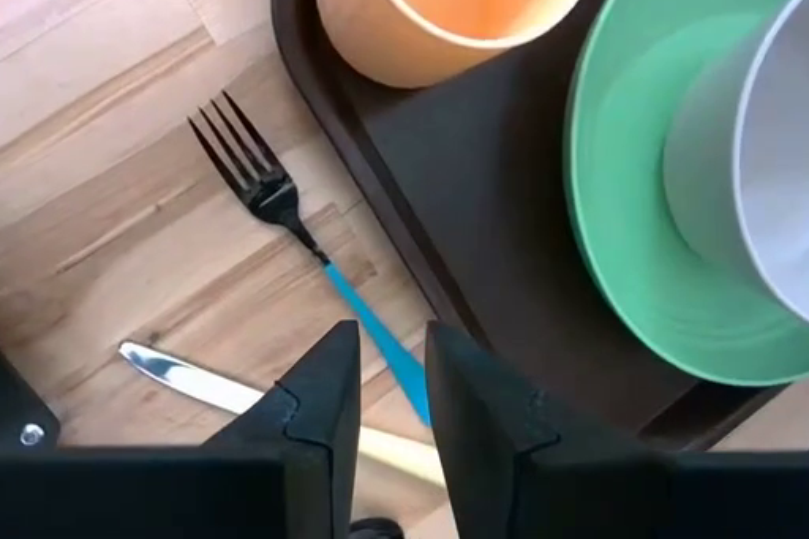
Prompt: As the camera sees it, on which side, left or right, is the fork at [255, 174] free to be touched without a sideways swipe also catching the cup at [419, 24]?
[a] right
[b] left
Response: [b]

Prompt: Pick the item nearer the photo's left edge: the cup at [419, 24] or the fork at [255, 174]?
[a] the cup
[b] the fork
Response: [b]

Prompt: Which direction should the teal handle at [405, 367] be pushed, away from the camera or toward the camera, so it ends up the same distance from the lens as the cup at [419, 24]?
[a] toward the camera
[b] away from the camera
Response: [a]

